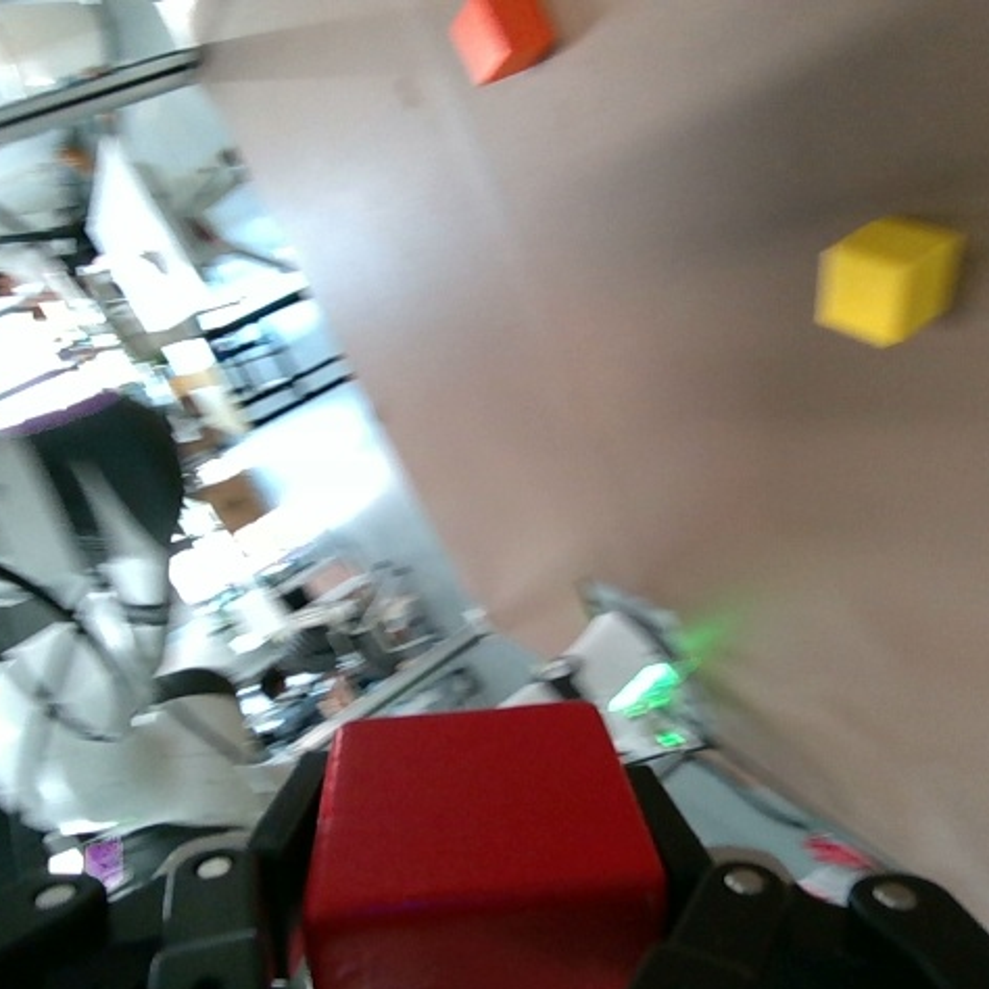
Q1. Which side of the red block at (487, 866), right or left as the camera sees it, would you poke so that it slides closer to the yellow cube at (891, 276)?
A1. left

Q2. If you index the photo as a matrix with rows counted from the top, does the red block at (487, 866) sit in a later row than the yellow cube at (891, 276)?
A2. yes

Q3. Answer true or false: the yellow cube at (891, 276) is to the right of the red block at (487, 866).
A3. true

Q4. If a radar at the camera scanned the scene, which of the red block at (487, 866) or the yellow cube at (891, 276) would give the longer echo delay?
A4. the yellow cube

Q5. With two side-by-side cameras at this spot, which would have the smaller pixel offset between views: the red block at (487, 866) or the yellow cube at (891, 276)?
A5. the yellow cube

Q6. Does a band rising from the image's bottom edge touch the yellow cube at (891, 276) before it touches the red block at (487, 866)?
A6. no

